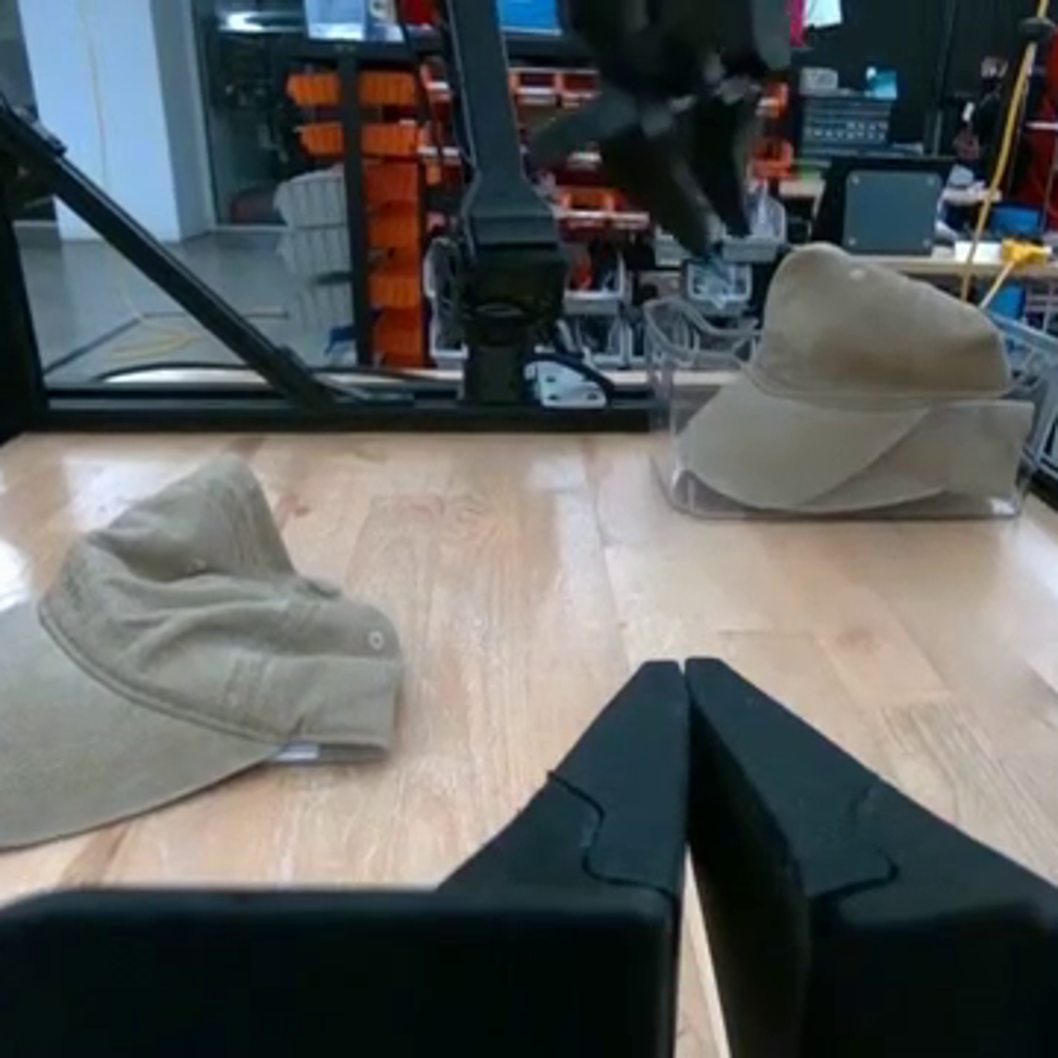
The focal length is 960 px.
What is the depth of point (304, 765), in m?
0.359
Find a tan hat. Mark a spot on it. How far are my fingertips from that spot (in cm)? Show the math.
Where the fingertips would meet: pixel (679, 699), depth ≈ 10.9 cm
Tan hat: pixel (862, 424), depth ≈ 56.4 cm
Forward = object depth - fingertip depth = 56.4 - 10.9 = 45.5 cm
Right of the fingertips ≈ 15.2 cm
Down from the fingertips ≈ -8.4 cm
Distance = sqrt(forward^2 + right^2 + down^2) = sqrt(45.5^2 + 15.2^2 + (-8.4)^2) = 48.7 cm
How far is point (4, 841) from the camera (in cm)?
31.2
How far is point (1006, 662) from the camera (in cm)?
43.9
